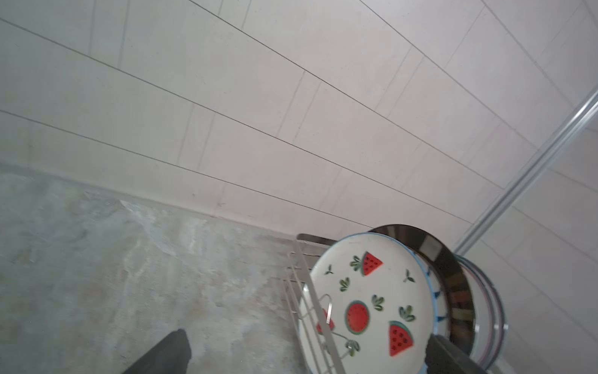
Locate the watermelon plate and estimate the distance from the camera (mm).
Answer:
[363, 313], 345 mm

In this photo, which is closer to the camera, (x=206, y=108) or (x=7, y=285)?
(x=7, y=285)

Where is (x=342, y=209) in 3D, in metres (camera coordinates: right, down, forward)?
(0.114, 0.057, 0.660)

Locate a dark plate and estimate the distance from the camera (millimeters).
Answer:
[446, 271], 322 millimeters

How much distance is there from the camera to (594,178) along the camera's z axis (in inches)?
24.71

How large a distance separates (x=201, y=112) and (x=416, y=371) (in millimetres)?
488

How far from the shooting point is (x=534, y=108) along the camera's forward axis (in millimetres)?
643

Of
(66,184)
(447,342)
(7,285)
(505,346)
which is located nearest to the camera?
(447,342)

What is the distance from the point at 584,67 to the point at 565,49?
99 mm

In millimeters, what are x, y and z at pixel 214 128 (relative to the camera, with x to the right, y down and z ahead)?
(-159, -102, 488)

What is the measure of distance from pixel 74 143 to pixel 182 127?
17.2 centimetres

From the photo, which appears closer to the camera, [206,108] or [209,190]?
[206,108]

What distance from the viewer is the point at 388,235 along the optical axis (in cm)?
39.3

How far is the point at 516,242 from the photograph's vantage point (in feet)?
2.388

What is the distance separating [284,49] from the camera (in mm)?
452

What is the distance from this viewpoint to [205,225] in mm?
506

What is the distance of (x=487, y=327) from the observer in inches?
13.90

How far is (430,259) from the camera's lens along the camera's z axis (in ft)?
1.120

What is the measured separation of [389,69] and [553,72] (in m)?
0.445
